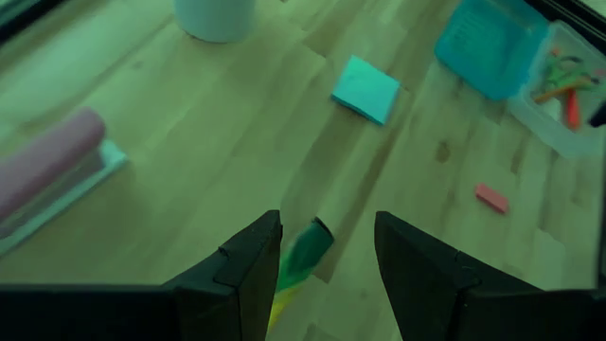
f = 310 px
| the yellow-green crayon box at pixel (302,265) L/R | Left |
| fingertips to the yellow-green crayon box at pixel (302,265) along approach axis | 0.107m |
